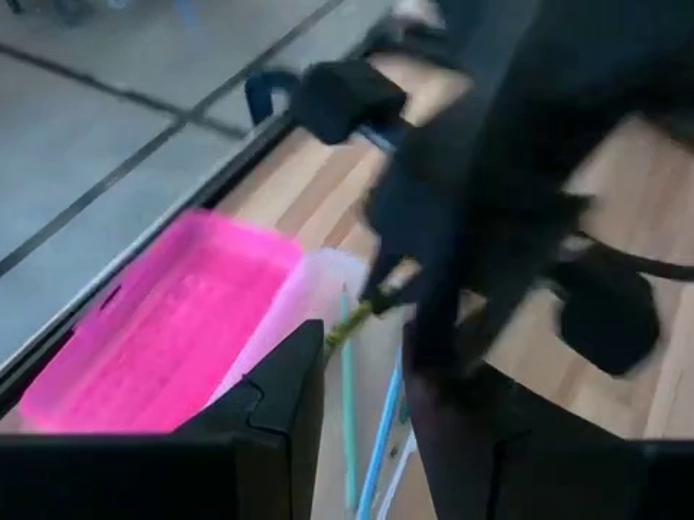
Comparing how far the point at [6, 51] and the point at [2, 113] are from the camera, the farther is the point at [6, 51].
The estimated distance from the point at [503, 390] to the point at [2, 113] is 122.8in.
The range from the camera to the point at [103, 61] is 106.1in.
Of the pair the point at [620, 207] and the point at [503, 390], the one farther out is the point at [620, 207].
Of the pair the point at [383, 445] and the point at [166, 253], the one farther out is the point at [166, 253].
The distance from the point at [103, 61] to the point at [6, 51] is 31.8in.
